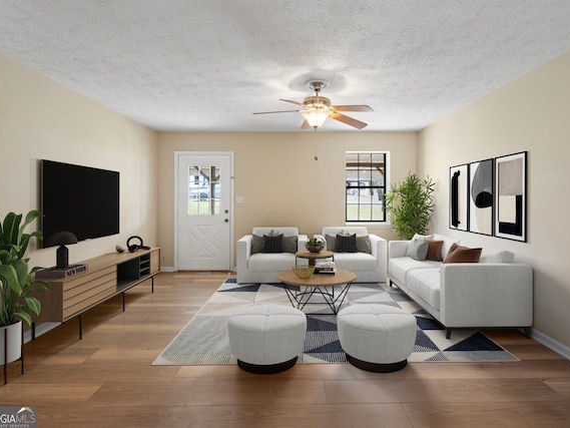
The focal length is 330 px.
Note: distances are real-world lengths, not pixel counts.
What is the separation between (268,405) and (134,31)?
9.49 feet

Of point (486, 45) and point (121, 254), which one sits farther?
point (121, 254)

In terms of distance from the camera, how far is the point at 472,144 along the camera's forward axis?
4363mm

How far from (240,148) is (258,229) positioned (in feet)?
5.10

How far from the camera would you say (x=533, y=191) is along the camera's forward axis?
327 centimetres

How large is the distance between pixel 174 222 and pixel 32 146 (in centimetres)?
315

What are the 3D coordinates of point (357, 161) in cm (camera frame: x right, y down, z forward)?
(143, -103, 658)

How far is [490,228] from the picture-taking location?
156 inches

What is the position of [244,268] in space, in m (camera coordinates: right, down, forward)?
(-0.63, 0.86, 5.30)

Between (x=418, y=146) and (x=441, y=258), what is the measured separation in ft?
8.03

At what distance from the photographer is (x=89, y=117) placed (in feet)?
14.0

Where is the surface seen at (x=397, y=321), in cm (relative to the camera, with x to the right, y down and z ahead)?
(88, 84, 260)

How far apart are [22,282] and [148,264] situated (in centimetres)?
232

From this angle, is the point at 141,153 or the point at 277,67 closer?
the point at 277,67

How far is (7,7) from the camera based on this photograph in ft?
7.55

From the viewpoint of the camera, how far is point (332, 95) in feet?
13.4

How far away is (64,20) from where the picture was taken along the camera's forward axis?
2472 mm

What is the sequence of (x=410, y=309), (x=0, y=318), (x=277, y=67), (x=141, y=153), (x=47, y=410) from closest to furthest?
(x=47, y=410)
(x=0, y=318)
(x=277, y=67)
(x=410, y=309)
(x=141, y=153)

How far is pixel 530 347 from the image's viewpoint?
3032 mm

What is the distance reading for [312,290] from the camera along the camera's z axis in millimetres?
4851

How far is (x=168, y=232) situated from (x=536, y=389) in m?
5.76

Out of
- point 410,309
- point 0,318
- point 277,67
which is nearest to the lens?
point 0,318

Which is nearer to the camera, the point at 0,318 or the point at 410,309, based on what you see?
the point at 0,318
